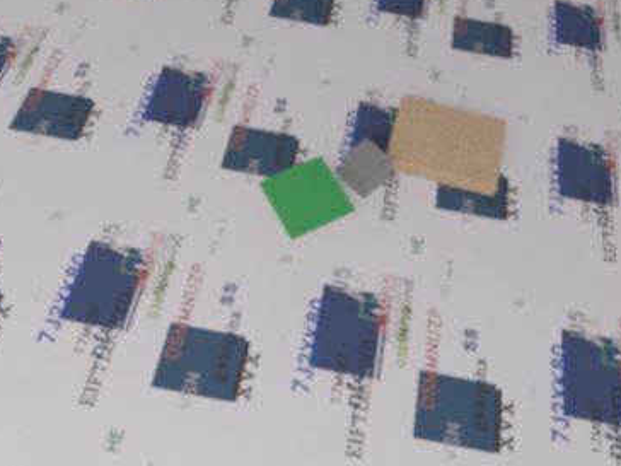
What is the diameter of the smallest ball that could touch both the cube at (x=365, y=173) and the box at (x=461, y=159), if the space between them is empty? 0.2 inches
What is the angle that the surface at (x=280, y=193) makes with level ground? 1°
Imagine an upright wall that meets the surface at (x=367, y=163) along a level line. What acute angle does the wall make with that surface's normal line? 0°
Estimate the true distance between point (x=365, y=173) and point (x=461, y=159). 3.6 inches
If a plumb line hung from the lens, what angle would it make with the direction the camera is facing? 27°
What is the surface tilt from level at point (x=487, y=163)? 0°
